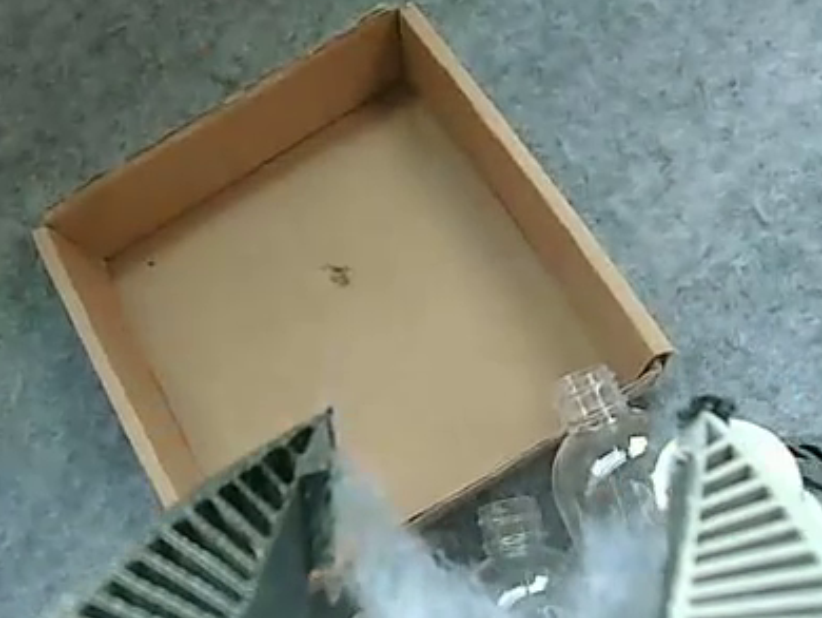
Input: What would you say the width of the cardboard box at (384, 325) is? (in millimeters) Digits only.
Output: 154
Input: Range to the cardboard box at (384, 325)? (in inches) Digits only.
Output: 13
